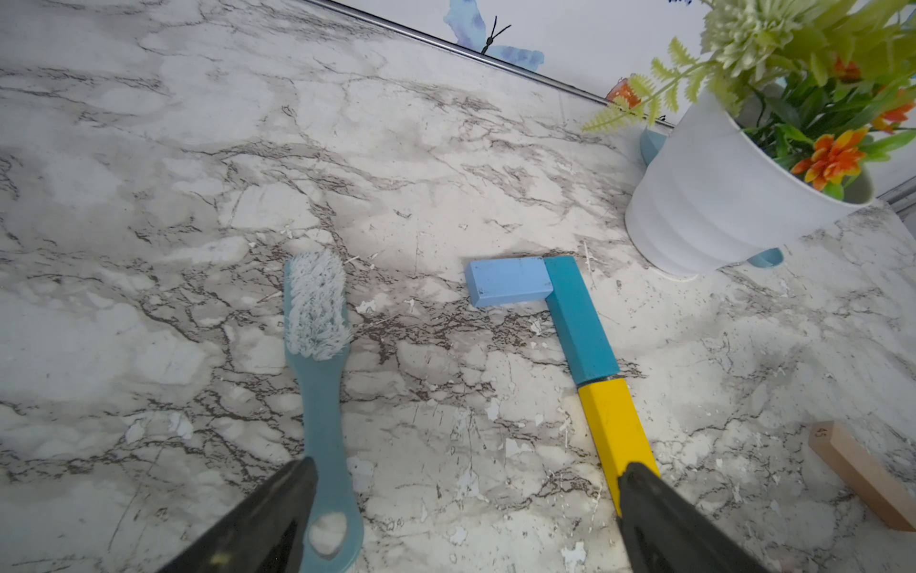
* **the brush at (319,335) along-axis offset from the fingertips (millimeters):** 90
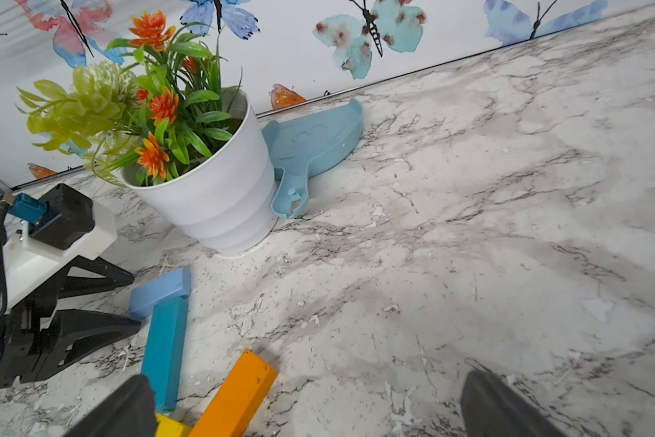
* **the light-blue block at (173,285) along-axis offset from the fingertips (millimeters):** 195
